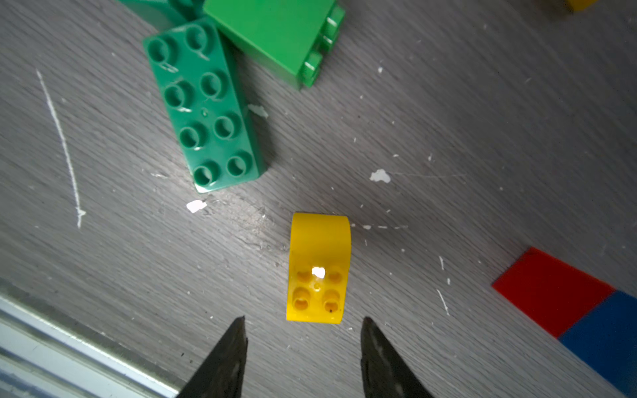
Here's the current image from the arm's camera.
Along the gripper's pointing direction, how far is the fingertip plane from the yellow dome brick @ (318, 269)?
roughly 0.9 in
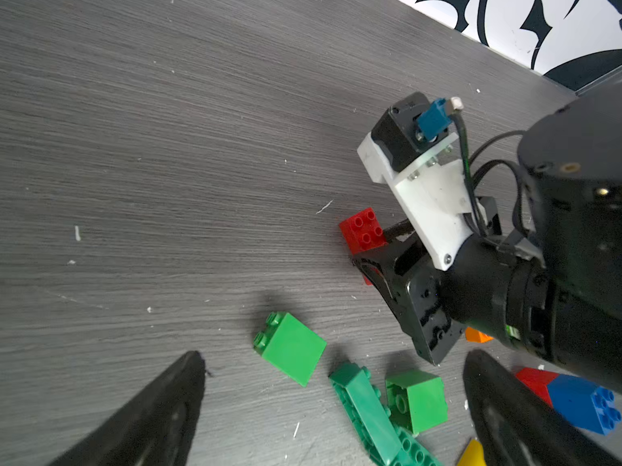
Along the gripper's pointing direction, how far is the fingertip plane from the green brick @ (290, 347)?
roughly 2.7 in
